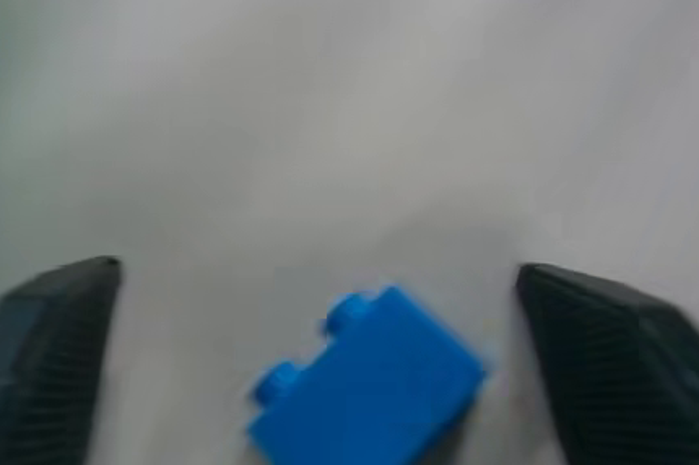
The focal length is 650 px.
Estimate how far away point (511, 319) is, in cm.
10.9
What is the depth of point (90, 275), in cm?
9.2
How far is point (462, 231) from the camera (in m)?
0.117
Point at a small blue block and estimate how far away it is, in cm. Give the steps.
Pixel: (345, 420)
Endpoints: (317, 358), (416, 459)
Size in the image = √((416 - 317)² + (459 - 358)²) = 141 px
Actual size ≈ 2.0 cm
Depth = focal length × actual size / size in the image = 650 × 2.0 / 141 = 9.2 cm
